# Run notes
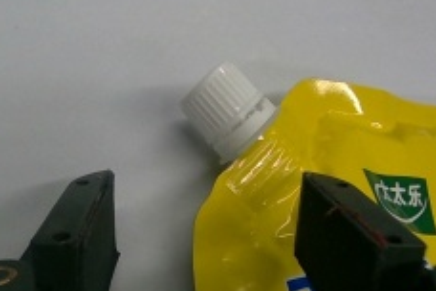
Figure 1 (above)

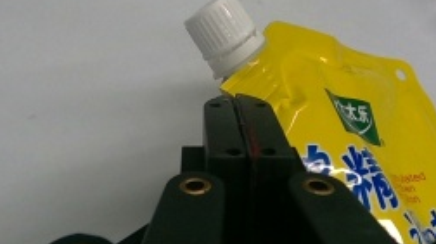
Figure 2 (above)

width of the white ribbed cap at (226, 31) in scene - 0.018 meters
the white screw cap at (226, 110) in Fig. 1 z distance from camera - 0.117 meters
